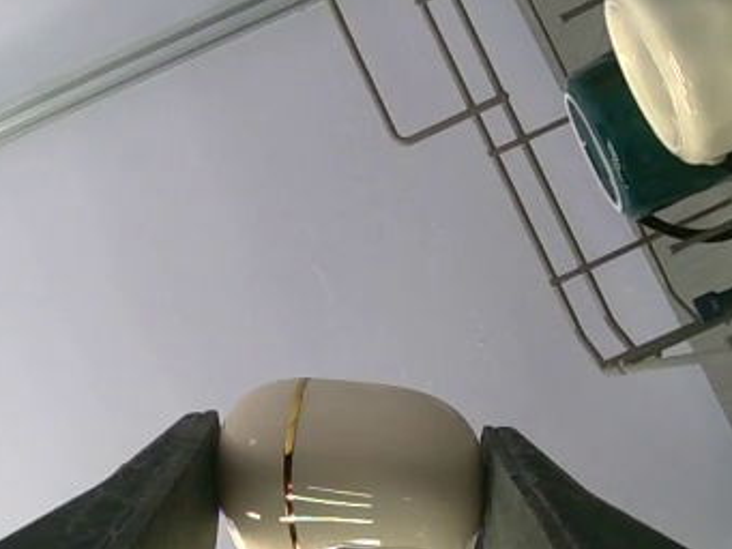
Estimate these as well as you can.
- When you look at this picture and think about how far things are from the camera, which would you say is nearer, the point at (157, 414) or the point at (260, 532)?
- Checking the point at (157, 414) against the point at (260, 532), the one with less depth is the point at (260, 532).
- How far is the point at (63, 462) beyond the case at (346, 487) as seen from the camera, in inches?
- With the case at (346, 487) set to zero depth, the point at (63, 462) sits at 29.3 in.
- Any idea how far the point at (108, 485) is from the case at (346, 487), in inches?
- Measured in 3D, the distance from the point at (108, 485) to the case at (346, 487) is 1.5 in.
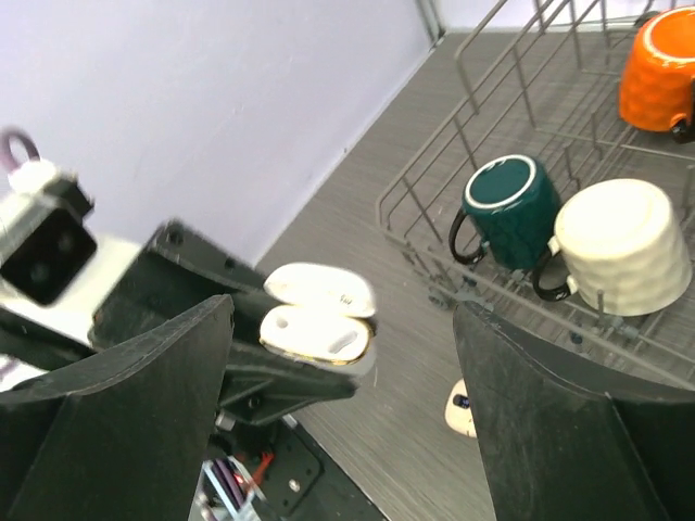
- When you look at this picture and think about how far things are from the camera, which would you say is nearer, the case at (316, 333) or the point at (633, 166)?
- Checking the case at (316, 333) against the point at (633, 166), the one with less depth is the case at (316, 333).
- How far is the point at (122, 203) beyond the point at (330, 435) as seen from the camera, in inches?
- With the point at (330, 435) set to zero depth, the point at (122, 203) sits at 5.3 in.
- Any idea how far the point at (330, 435) is from the case at (316, 333), in inches?
- Measured in 3D, the distance from the point at (330, 435) to the case at (316, 333) is 13.6 in.
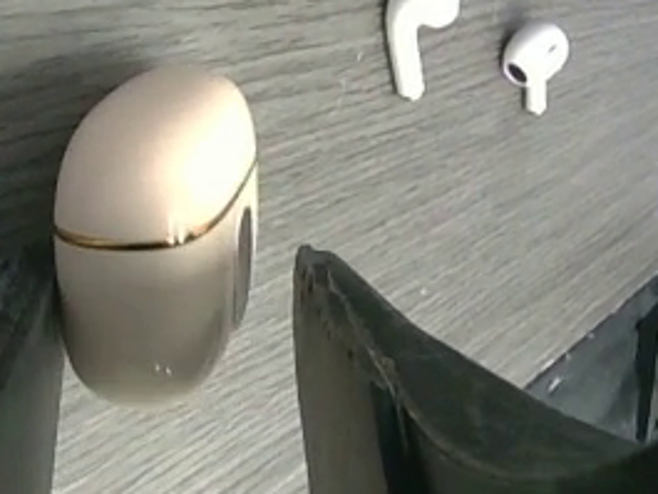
- How far is the point at (182, 284) beyond the point at (559, 448) as seen from the camera, in inches?
- With the point at (559, 448) set to zero depth, the point at (182, 284) sits at 1.9 in.
- Any idea how far the closed cream charging case at (160, 229) is from the point at (408, 306), in inches?
- Measured in 3D, the distance from the closed cream charging case at (160, 229) to the point at (408, 306) is 5.6 in.
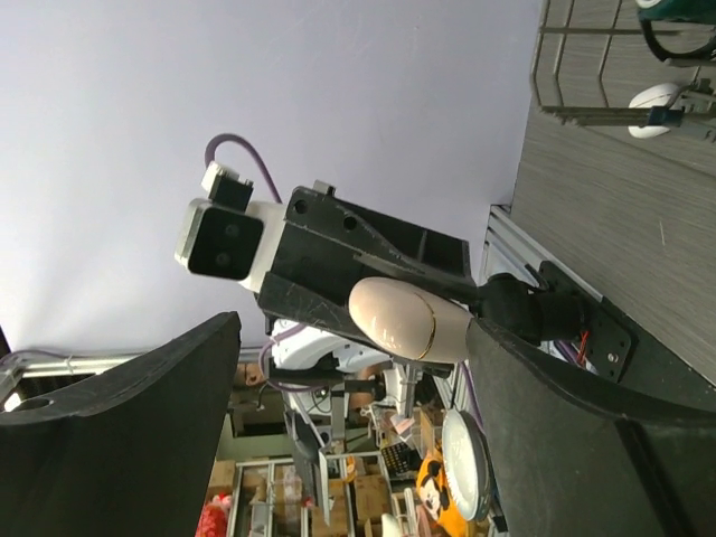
- How far is the point at (330, 176) beyond the point at (200, 488) as seen from the camera, in inches?
- With the point at (200, 488) set to zero depth, the point at (330, 176) sits at 25.4 in.
- Any idea how far the case at (403, 319) is from the point at (248, 133), in inches?
- Measured in 3D, the distance from the case at (403, 319) to the point at (248, 133) is 24.9 in.
